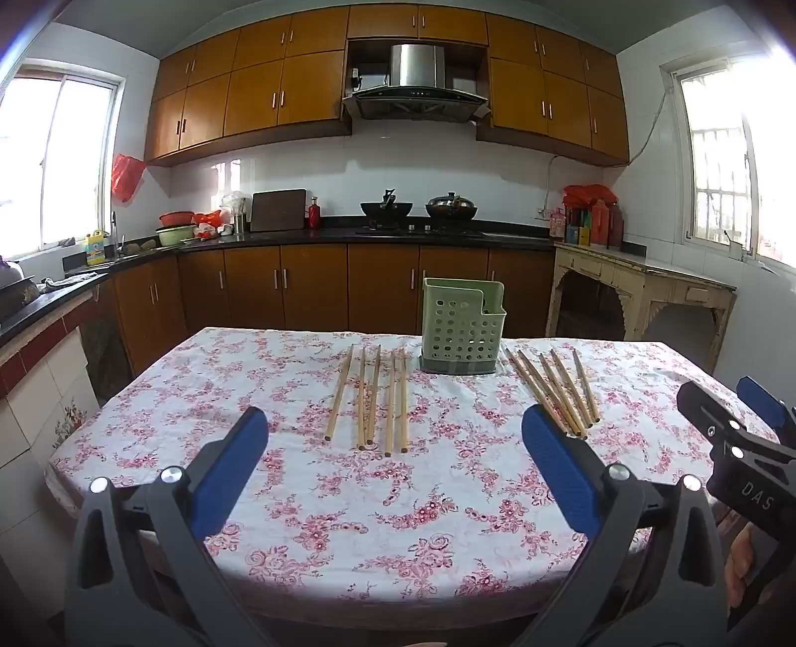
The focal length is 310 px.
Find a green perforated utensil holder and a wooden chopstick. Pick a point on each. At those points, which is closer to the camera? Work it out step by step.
Green perforated utensil holder: pixel (462, 313), depth ≈ 44.9 cm
Wooden chopstick: pixel (347, 362), depth ≈ 50.6 cm
Compare the depths: 44.9 < 50.6
Answer: green perforated utensil holder
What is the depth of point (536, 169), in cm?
188.8
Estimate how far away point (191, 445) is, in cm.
28.1
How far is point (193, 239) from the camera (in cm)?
179.8
